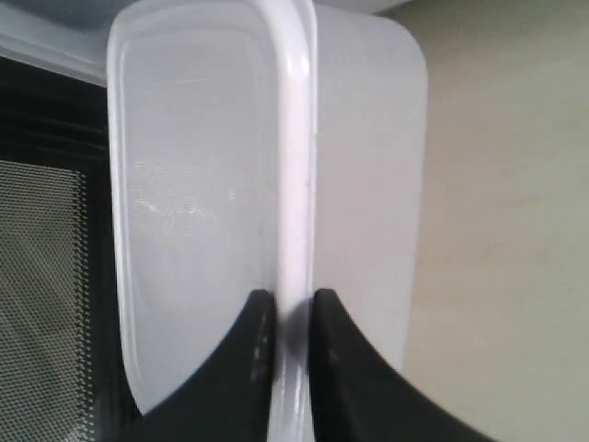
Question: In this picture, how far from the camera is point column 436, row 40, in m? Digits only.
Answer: 0.248

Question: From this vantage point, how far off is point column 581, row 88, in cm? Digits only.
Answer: 20.0

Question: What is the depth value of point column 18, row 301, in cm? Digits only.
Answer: 26.2

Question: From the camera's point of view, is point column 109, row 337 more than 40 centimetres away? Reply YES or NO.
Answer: NO

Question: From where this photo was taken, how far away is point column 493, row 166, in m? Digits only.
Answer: 0.220

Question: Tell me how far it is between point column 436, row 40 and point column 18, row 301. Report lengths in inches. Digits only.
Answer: 10.9

